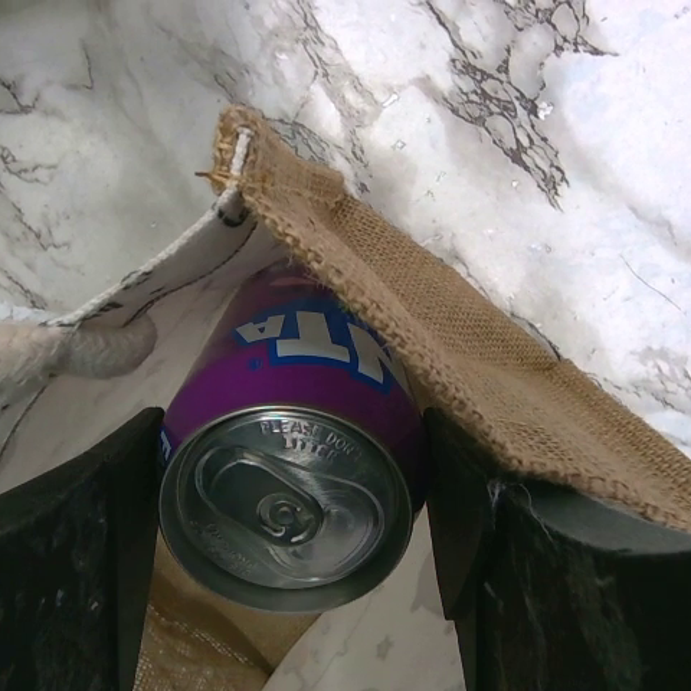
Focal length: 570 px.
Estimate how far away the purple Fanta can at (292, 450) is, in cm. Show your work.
True size ≈ 5.6 cm
Edges: (183, 386), (412, 521)
Apparent size = sqrt((412 - 183)^2 + (521 - 386)^2) = 266 px
Distance = focal length * true size / apparent size = 570 * 5.6 / 266 = 12.0 cm
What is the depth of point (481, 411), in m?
0.108
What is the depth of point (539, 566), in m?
0.071
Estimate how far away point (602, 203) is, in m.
0.224
